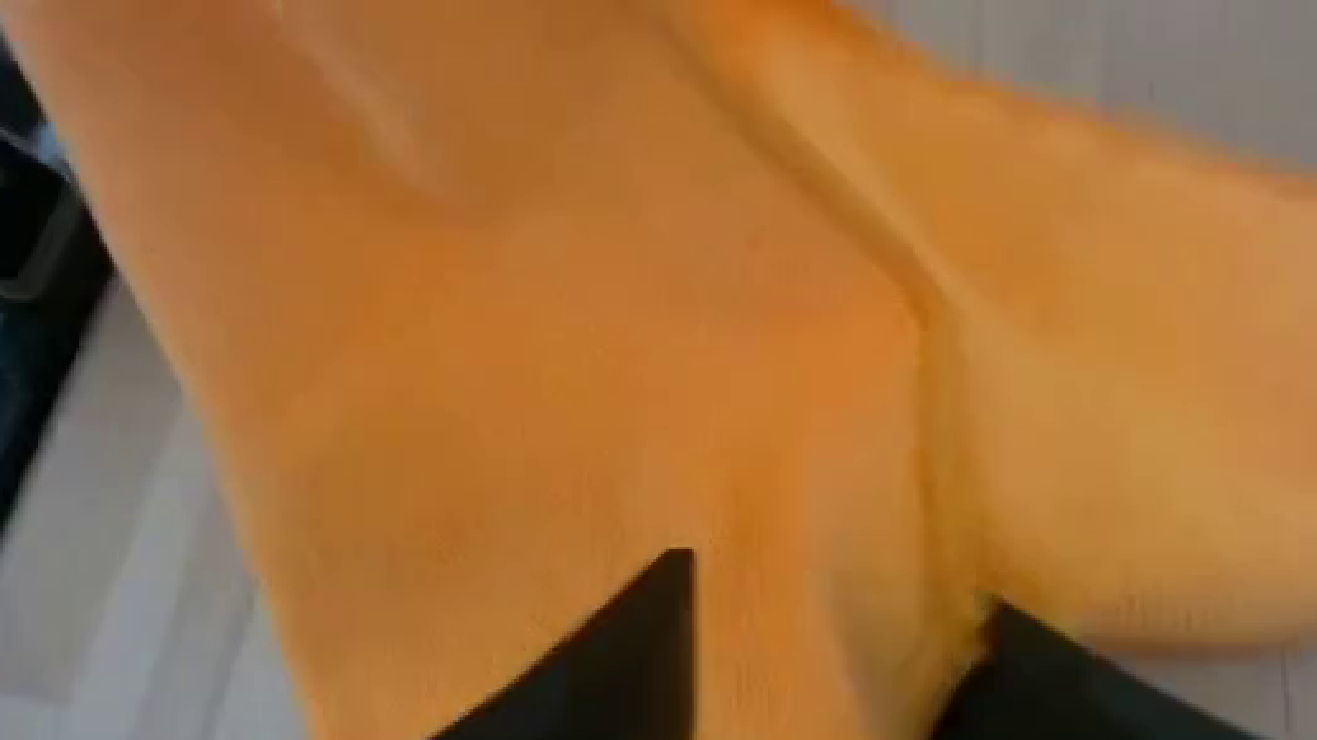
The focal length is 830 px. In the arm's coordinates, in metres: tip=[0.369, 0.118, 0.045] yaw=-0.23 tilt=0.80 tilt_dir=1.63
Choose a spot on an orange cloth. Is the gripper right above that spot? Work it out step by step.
Orange cloth: pixel (624, 278)
Going straight down, the gripper lands at: (862, 657)
Error right in the picture ≈ -0.044 m
Error up in the picture ≈ 0.080 m
Picture right, in the arm's axes = (cos(yaw), sin(yaw)) = (cos(-0.23), sin(-0.23)) = (0.974, -0.228)
Picture up, in the arm's axes = (-sin(yaw), cos(yaw)) = (0.228, 0.974)
Move = error right × picture right + error up × picture up = -0.044 × (0.974, -0.228) + 0.080 × (0.228, 0.974) = (-0.025, 0.088) m
New position = tip + move = (0.369, 0.118) + (-0.025, 0.088) = (0.344, 0.206) m
Length of the move = √((-0.025)² + 0.088²) = 0.091 m
Lined up (within 0.02 m)? 0.091 ≥ 0.02, so no
